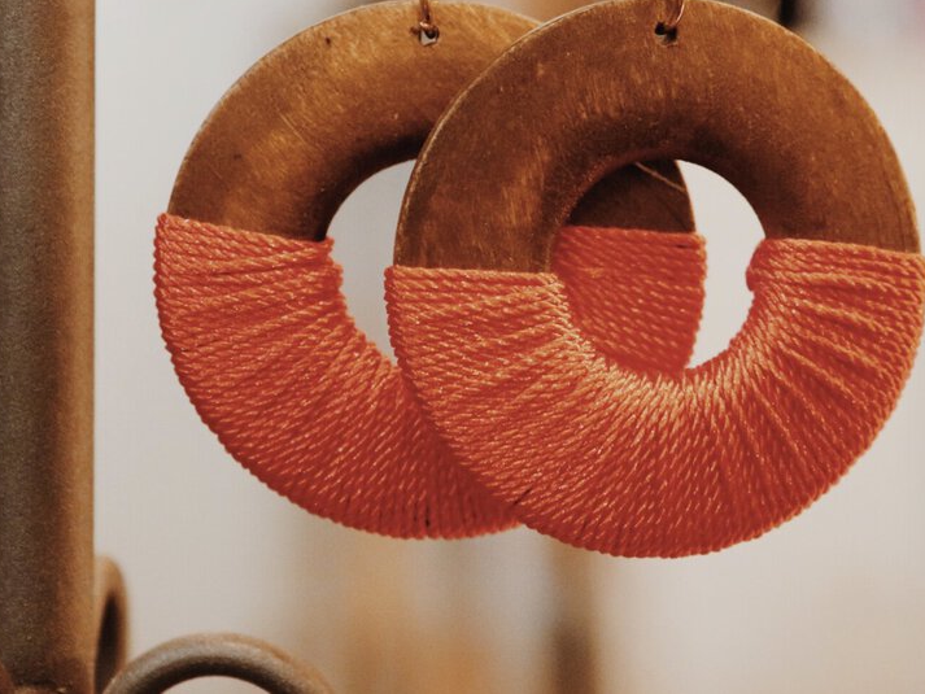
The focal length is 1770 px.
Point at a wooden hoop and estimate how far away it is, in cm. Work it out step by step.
Position in the image: (646, 117)
Endpoints: (419, 156), (877, 121)
Size in the image = √((877 - 419)² + (156 - 121)²) = 459 px
Physical size ≈ 4.2 cm
Distance = focal length · physical size / size in the image = 1770 · 4.2 / 459 = 16.2 cm
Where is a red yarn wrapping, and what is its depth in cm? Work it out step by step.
Position in the image: (343, 380)
Endpoints: (183, 380), (693, 337)
Size in the image = √((693 - 183)² + (380 - 337)²) = 512 px
Physical size ≈ 5.0 cm
Distance = focal length · physical size / size in the image = 1770 · 5.0 / 512 = 17.3 cm
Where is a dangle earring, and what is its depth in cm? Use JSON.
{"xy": [600, 126], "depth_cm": 16.3}
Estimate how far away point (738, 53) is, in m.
0.163
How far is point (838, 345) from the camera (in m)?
0.166
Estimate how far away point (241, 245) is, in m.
0.171
